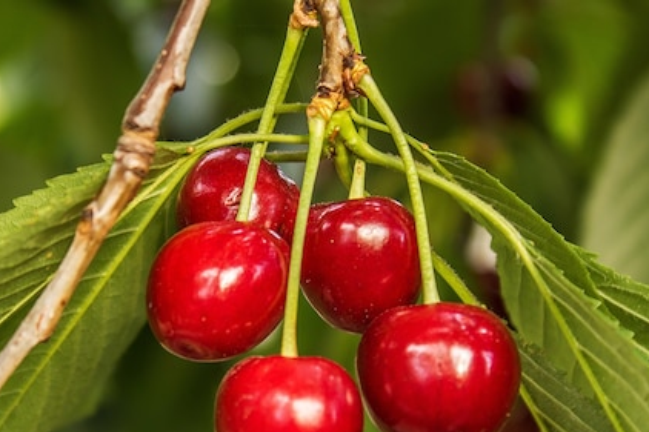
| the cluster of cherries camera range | 28.3cm |
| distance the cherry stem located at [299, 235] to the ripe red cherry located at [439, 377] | 2.8cm |
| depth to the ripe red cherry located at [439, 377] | 26.9cm |
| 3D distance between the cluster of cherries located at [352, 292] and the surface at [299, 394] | 2.2cm |
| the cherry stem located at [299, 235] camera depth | 27.4cm |
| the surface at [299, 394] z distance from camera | 26.9cm |
